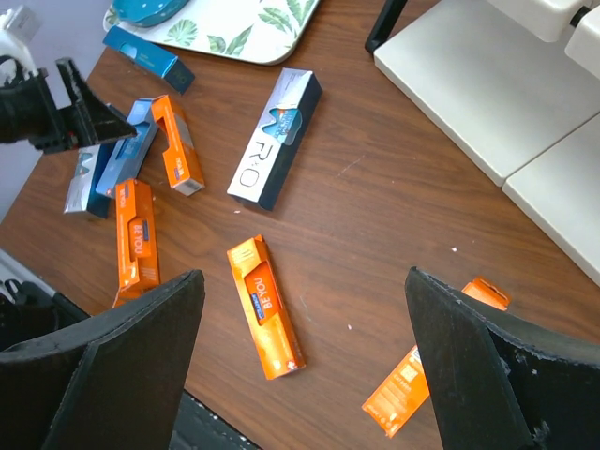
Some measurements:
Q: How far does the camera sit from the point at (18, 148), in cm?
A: 66.0 cm
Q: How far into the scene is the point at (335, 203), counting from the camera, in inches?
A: 17.9 in
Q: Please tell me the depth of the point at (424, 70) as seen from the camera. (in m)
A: 0.434 m
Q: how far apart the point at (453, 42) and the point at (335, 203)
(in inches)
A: 9.3 in
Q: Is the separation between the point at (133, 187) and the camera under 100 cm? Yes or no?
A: yes
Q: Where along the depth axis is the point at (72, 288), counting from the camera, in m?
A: 0.563 m
